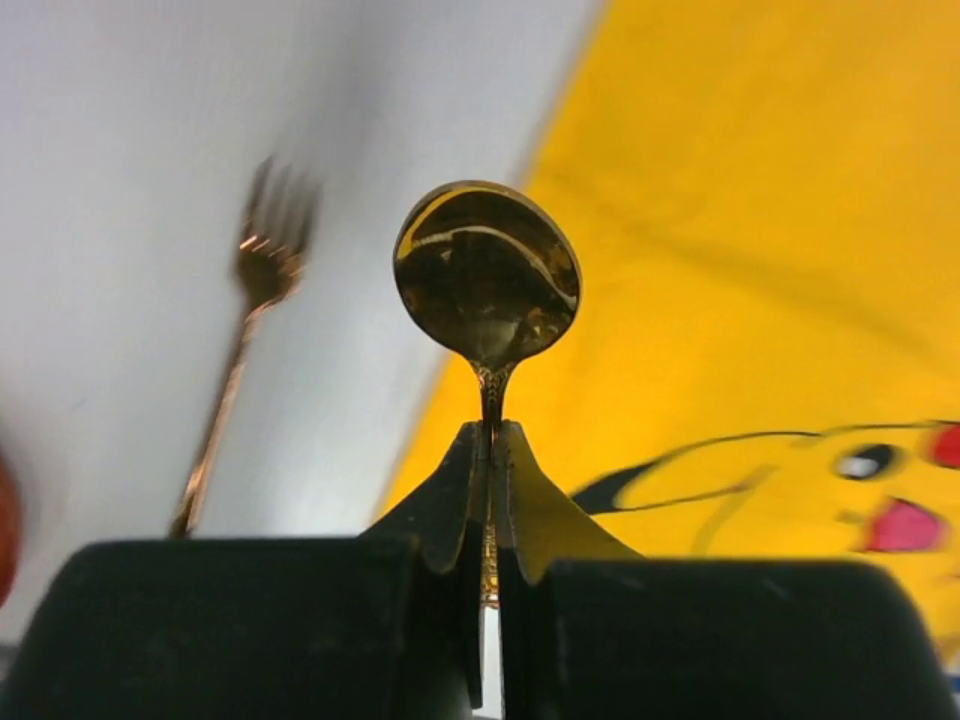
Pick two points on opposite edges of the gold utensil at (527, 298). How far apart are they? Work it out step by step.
Real span: about 3.2 cm
Opposite edges: (439, 341), (579, 274)
Span in the image = sqrt((579 - 439)^2 + (341 - 274)^2) = 155 px
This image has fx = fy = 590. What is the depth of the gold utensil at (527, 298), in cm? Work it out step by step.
Depth = focal length * real span / span in the image = 590 * 3.2 / 155 = 12.2 cm
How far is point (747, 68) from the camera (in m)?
0.189
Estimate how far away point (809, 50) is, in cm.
18.8
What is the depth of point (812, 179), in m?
0.209
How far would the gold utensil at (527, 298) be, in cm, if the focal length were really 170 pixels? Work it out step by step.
Depth = focal length * real span / span in the image = 170 * 3.2 / 155 = 3.5 cm
